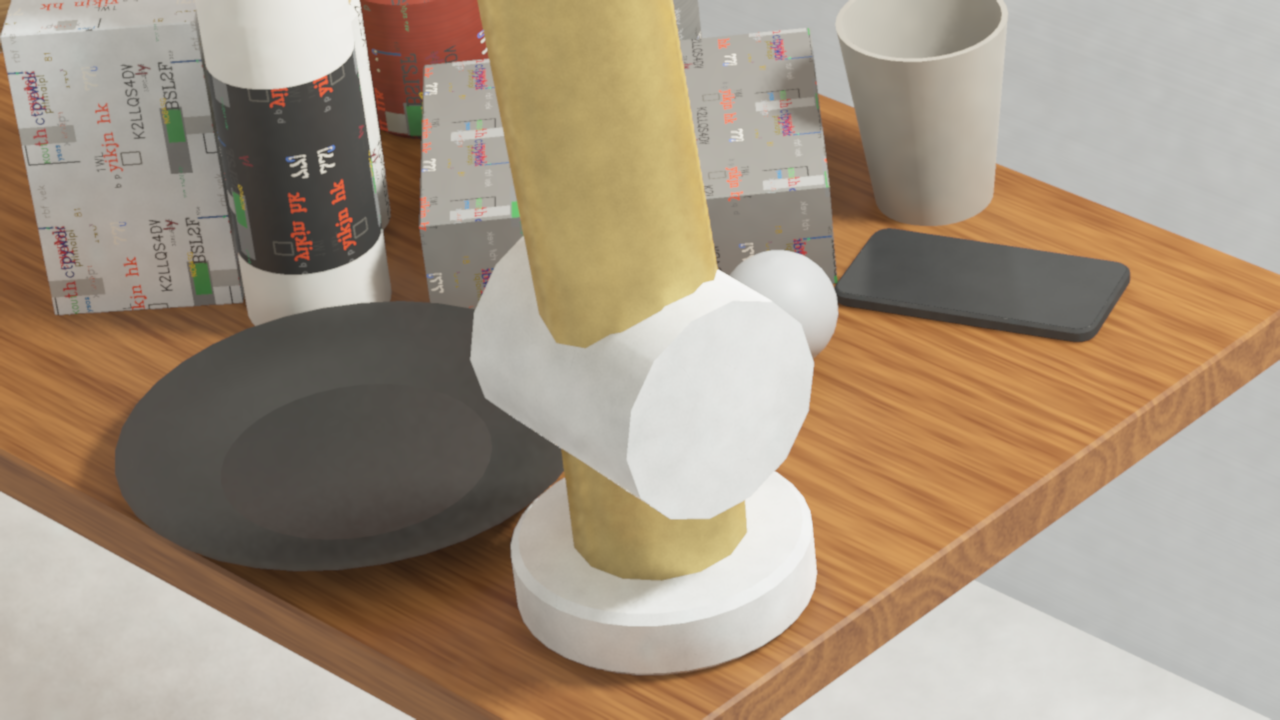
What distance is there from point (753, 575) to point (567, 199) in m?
0.22

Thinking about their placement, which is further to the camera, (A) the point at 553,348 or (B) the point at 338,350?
(B) the point at 338,350

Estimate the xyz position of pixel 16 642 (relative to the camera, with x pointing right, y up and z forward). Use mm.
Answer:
(-439, -199, 3249)

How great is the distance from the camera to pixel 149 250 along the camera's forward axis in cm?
240.6

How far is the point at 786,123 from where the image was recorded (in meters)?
2.41

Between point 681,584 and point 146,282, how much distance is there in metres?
0.43

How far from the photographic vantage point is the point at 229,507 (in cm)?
225.6

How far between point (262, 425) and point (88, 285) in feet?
0.53

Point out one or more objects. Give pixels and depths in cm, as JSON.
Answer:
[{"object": "plate", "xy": [330, 442], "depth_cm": 229.7}, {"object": "phone", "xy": [983, 285], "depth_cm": 235.2}]

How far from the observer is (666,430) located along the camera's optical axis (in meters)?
2.04

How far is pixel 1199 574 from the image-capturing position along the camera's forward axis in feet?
9.92

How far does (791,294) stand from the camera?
2282 millimetres

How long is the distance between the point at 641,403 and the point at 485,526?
0.621ft

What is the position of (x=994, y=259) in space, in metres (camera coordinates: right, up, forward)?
(0.182, 0.052, 2.372)

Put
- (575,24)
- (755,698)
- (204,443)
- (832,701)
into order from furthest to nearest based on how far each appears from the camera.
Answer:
(832,701), (204,443), (755,698), (575,24)

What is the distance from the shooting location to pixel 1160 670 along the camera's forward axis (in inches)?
121.80

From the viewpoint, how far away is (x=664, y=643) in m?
2.10

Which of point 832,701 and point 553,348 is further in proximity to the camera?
point 832,701
